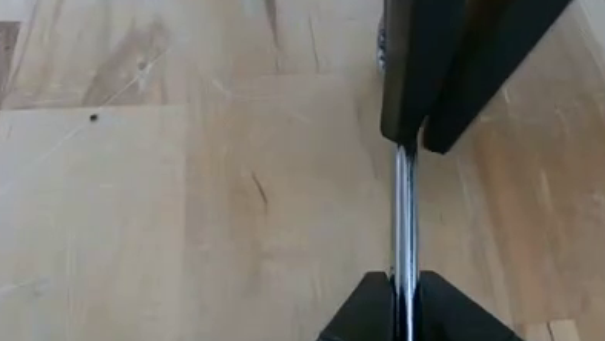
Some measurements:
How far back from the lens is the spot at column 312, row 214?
around 0.105 metres

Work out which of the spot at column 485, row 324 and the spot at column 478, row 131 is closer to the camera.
the spot at column 485, row 324

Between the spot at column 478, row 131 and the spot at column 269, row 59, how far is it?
around 0.054 metres

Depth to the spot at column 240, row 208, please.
around 0.106 metres

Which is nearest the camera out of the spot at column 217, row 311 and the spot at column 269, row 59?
the spot at column 217, row 311

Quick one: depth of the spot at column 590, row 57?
around 0.129 metres

